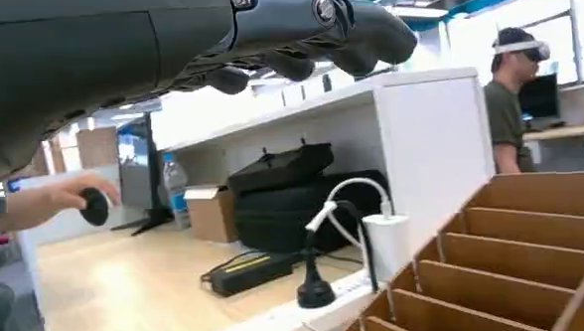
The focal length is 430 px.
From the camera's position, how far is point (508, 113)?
1631 millimetres

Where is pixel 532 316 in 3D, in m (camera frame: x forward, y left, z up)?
(0.192, -0.113, -0.071)

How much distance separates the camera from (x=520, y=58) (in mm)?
1666

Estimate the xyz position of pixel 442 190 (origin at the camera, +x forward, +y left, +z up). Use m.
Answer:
(0.557, -0.199, -0.033)

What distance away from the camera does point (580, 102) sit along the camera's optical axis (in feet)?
7.578

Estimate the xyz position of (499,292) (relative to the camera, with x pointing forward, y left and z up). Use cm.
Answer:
(20.7, -10.3, -6.4)

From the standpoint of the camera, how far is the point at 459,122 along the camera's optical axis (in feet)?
1.891

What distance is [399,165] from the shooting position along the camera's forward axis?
53.0 cm

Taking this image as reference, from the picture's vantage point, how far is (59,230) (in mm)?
1561

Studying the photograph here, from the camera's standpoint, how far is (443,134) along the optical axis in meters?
0.563

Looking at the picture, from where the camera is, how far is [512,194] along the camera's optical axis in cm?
26.7

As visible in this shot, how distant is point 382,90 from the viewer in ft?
1.716
